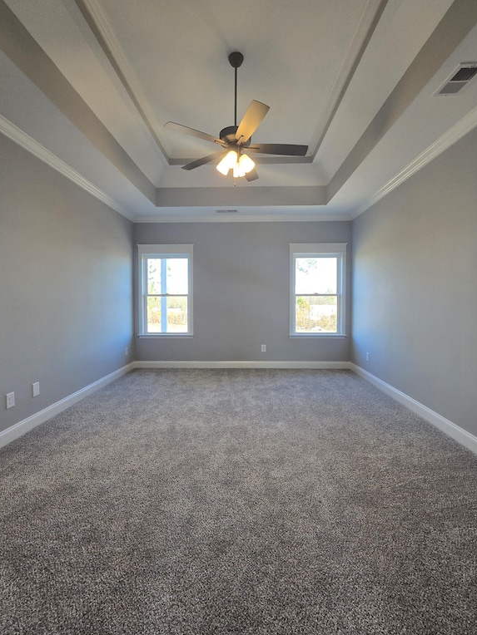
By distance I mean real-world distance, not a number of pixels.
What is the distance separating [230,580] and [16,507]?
132 centimetres

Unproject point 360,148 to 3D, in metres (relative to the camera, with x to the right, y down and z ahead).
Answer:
(1.34, -1.87, 3.11)

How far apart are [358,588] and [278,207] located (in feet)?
14.2

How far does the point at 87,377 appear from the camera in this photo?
11.5ft

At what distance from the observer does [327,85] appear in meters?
2.59

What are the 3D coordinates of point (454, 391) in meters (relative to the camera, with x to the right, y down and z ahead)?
(1.90, 0.66, 2.53)

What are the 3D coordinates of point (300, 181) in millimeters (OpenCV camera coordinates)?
(932, -2074, 4266)

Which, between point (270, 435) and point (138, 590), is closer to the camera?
point (138, 590)

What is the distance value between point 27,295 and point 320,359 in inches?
169

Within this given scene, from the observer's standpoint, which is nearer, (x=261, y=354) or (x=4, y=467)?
(x=4, y=467)

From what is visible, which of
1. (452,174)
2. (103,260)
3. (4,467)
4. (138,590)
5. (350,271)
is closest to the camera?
(138,590)

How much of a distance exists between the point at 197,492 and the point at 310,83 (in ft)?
11.4

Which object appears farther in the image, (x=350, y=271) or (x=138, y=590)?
(x=350, y=271)

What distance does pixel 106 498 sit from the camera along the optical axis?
66.8 inches

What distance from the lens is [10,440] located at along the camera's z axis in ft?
7.74

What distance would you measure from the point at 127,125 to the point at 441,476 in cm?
418

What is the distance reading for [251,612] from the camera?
1.07m

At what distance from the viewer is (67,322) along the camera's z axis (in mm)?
3102

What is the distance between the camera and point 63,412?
297 centimetres

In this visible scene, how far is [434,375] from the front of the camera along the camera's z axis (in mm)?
2779

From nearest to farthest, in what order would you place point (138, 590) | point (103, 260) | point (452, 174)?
point (138, 590), point (452, 174), point (103, 260)

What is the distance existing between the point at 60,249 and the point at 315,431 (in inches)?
125

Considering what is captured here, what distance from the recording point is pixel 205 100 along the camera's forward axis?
2.77 metres
